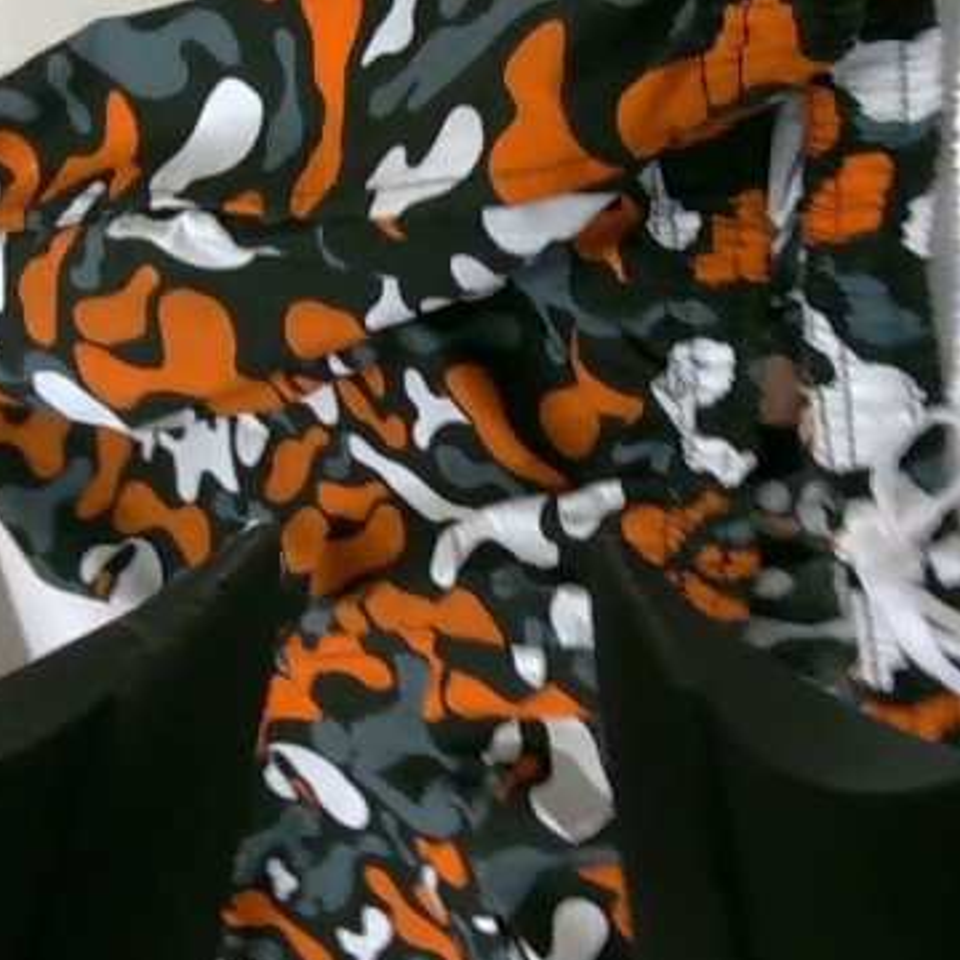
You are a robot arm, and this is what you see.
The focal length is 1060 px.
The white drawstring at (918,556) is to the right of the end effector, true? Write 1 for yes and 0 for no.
1
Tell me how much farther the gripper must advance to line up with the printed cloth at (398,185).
13.2 centimeters
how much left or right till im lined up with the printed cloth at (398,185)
1.3 centimeters to the left
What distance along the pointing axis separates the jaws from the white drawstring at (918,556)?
4.8 centimeters
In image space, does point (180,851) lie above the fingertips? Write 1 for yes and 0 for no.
0
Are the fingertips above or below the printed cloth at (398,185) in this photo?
below
